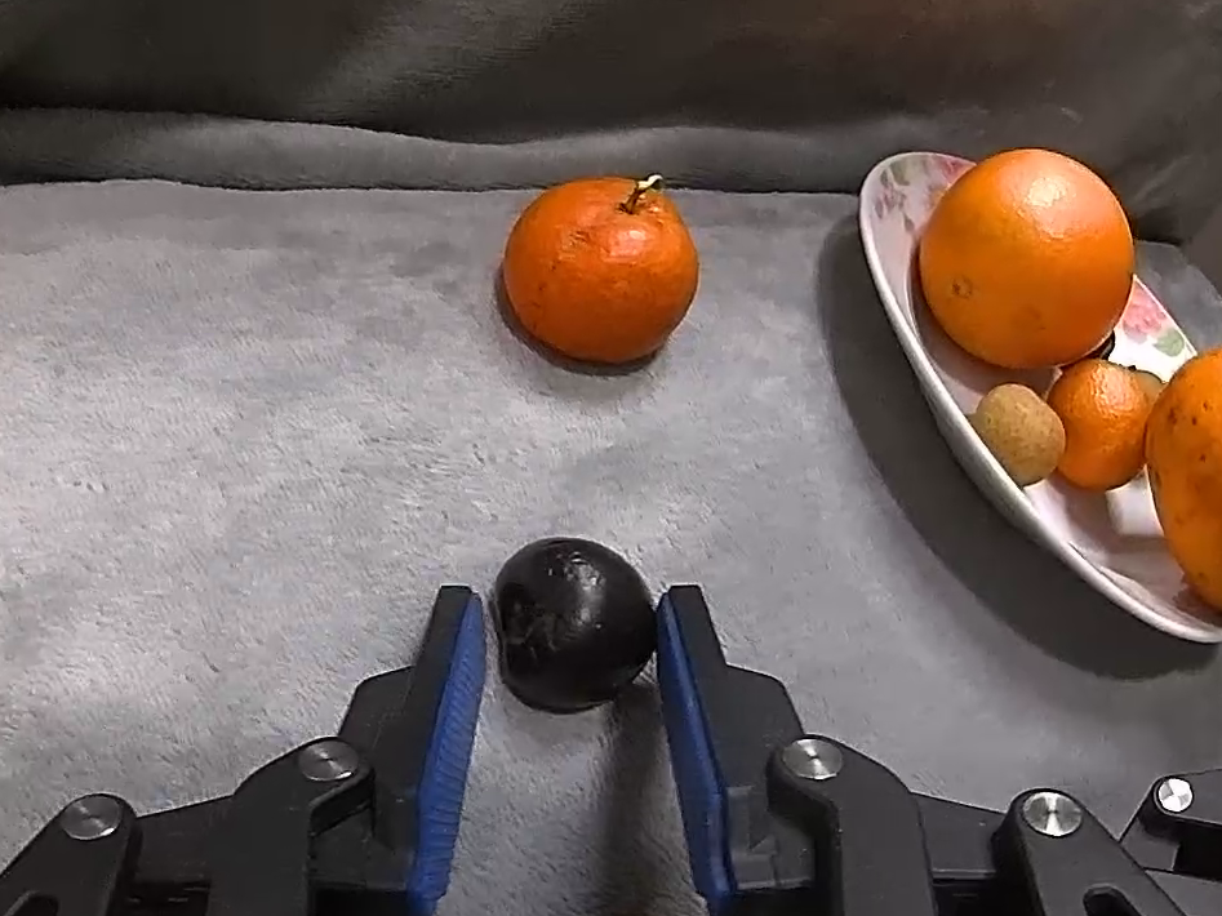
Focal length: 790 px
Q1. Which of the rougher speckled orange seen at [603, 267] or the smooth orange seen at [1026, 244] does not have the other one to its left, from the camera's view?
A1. the rougher speckled orange

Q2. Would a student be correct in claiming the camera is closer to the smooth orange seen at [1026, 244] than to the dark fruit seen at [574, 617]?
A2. no

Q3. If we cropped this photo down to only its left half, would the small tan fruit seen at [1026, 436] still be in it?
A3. no

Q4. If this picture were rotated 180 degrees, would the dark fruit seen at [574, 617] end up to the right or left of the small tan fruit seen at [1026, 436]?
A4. right

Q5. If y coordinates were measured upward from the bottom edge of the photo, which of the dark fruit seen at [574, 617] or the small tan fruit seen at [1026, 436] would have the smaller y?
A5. the dark fruit

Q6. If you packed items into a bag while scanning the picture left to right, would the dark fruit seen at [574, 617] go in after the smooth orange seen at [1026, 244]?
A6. no

